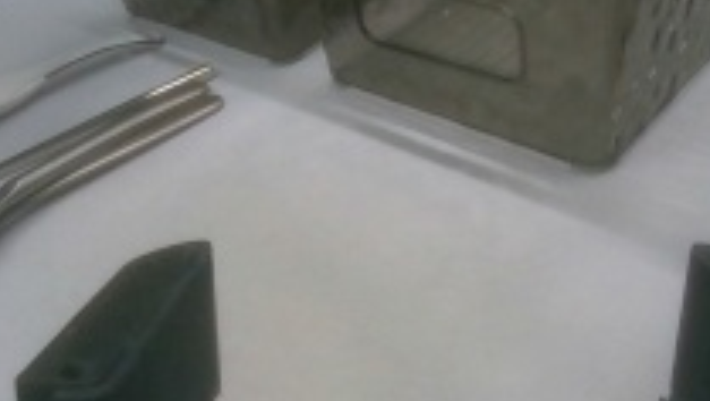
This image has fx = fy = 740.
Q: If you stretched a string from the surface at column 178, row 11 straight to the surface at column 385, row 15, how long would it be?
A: 0.164 metres.
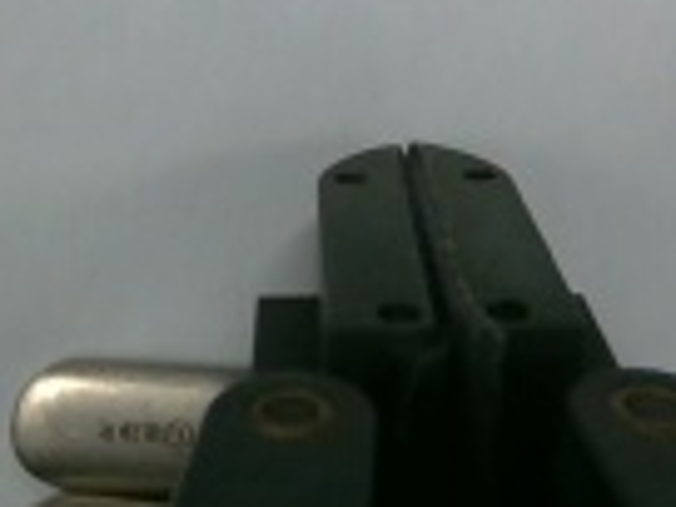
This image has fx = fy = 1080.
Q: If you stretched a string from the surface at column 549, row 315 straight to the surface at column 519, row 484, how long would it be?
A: 0.012 metres.
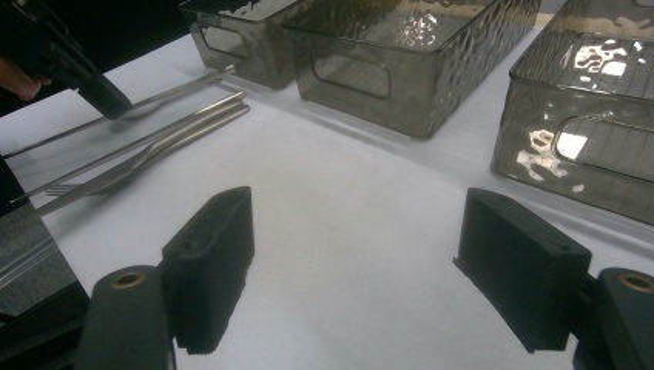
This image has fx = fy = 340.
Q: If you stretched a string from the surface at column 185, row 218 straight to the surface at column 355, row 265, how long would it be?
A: 0.138 metres.
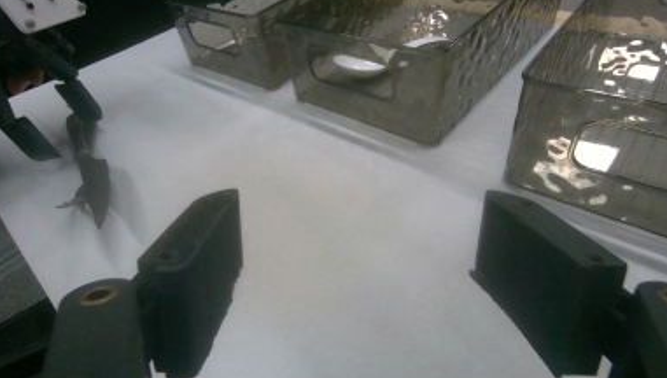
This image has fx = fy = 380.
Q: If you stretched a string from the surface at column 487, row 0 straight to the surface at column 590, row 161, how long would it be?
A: 0.314 metres.
